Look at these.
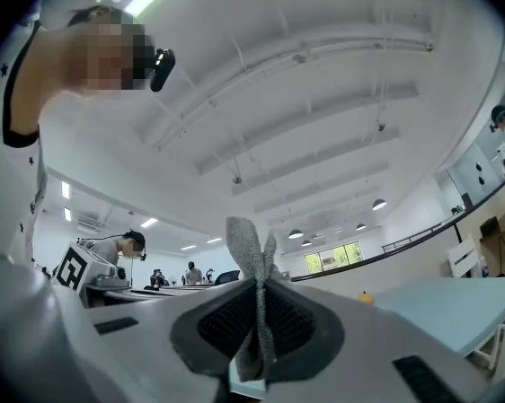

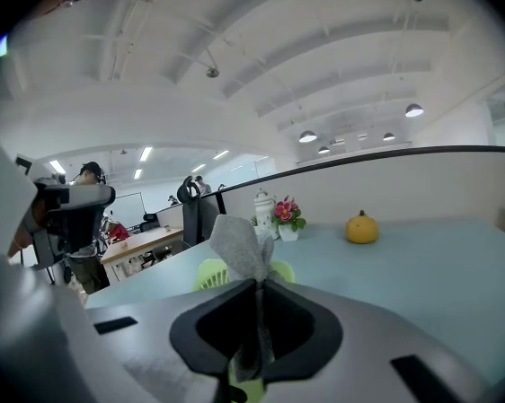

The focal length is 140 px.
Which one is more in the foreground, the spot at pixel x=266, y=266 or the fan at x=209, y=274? spot at pixel x=266, y=266
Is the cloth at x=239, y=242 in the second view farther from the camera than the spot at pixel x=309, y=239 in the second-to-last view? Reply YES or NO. NO
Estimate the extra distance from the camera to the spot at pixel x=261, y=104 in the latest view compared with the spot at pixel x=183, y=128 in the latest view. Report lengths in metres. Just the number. 1.21
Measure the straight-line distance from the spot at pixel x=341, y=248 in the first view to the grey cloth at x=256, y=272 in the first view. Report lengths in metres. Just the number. 6.71
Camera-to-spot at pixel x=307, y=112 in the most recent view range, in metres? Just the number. 4.19
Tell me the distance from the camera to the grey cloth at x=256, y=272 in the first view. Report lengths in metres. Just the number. 0.10
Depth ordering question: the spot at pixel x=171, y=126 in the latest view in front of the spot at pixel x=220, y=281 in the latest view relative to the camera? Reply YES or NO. NO
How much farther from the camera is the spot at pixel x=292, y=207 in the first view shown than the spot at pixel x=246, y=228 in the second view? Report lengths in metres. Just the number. 5.24
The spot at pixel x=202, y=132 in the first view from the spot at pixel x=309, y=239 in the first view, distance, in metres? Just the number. 5.92
